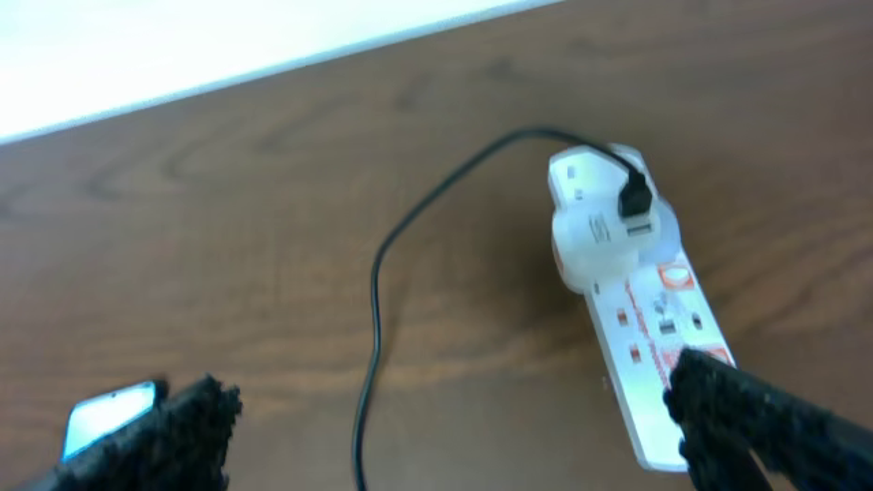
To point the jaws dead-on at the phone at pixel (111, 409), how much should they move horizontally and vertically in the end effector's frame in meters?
Left: 0.238 m, down: 0.175 m.
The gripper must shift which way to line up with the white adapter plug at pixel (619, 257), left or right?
Right.
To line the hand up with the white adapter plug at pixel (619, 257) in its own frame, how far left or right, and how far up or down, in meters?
Right: 0.105 m, down: 0.040 m.
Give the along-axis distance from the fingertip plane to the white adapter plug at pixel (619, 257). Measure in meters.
0.153 m.
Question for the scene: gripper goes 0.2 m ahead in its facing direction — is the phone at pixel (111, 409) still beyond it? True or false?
False.
